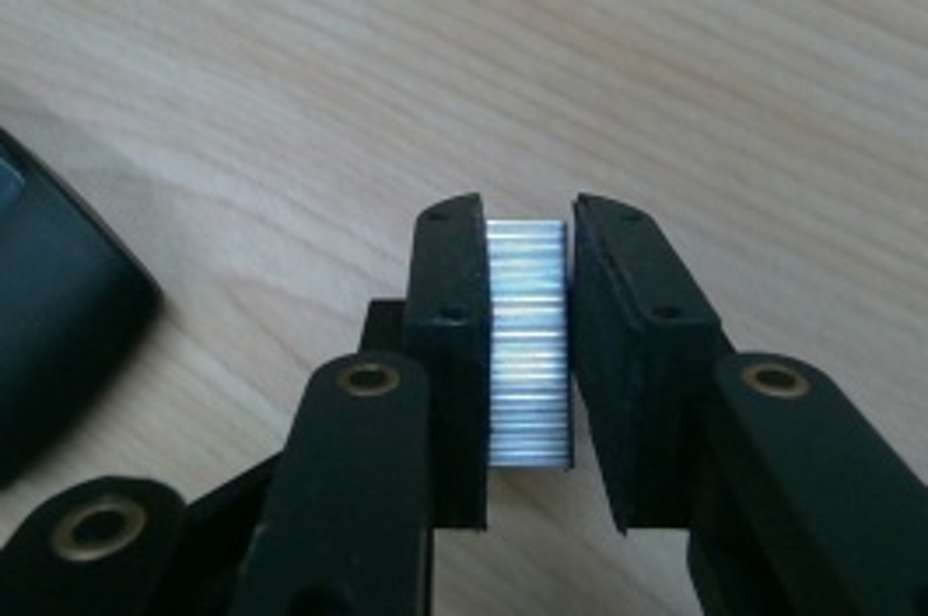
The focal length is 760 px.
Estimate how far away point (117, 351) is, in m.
0.12
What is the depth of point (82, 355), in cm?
11.6
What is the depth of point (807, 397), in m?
0.07
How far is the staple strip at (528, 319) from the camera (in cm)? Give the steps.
Physical size ≈ 3.2 cm
Edge pixels: (528, 222), (528, 467)
Apparent size = 467 - 222 = 245 px
Distance from the camera = focal length × physical size / apparent size = 760 × 3.2 / 245 = 9.9 cm
